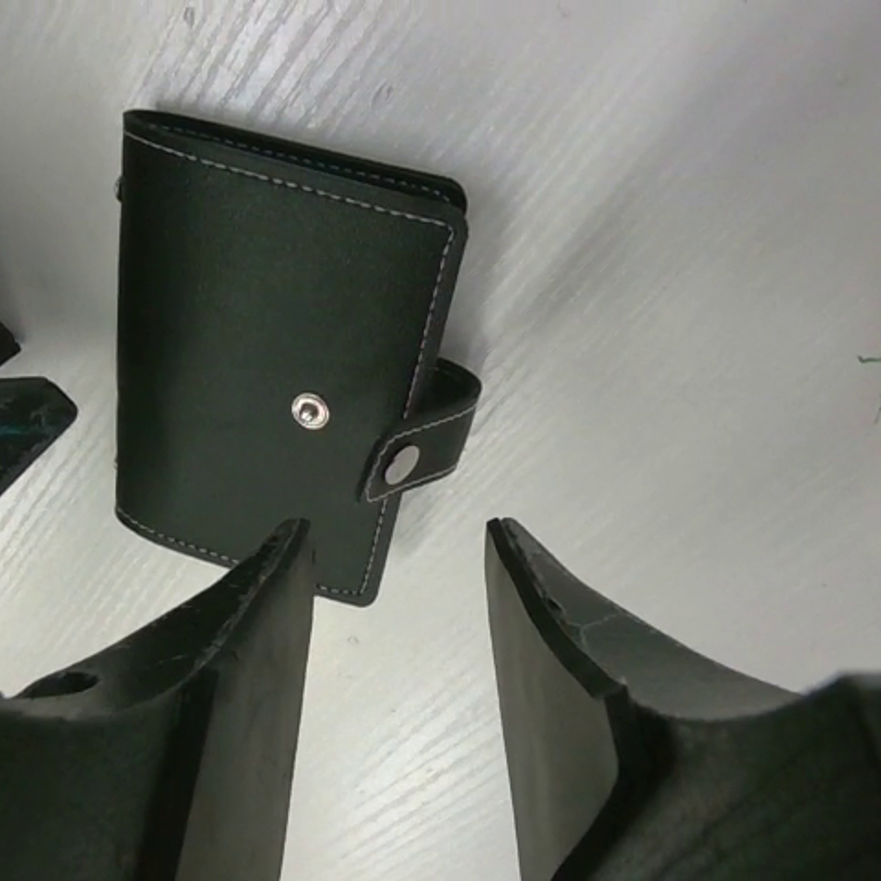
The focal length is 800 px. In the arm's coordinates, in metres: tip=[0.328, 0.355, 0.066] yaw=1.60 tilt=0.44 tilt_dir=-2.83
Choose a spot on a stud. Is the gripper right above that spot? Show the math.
Stud: at (312, 412)
Going straight down, the gripper lands at: (414, 463)
Offset right in the picture ≈ -0.024 m
Offset up in the picture ≈ 0.008 m
Picture right, in the arm's axes = (cos(yaw), sin(yaw)) = (cos(1.60), sin(1.60)) = (-0.029, 1.000)
Picture up, in the arm's axes = (-sin(yaw), cos(yaw)) = (-1.000, -0.029)
Move = offset right × picture right + offset up × picture up = -0.024 × (-0.029, 1.000) + 0.008 × (-1.000, -0.029) = (-0.007, -0.024) m
New position = tip + move = (0.328, 0.355) + (-0.007, -0.024) = (0.321, 0.331) m
Distance to move = √((-0.007)² + (-0.024)²) = 0.025 m
Lined up (within 0.02 m)? 0.025 ≥ 0.02, so no
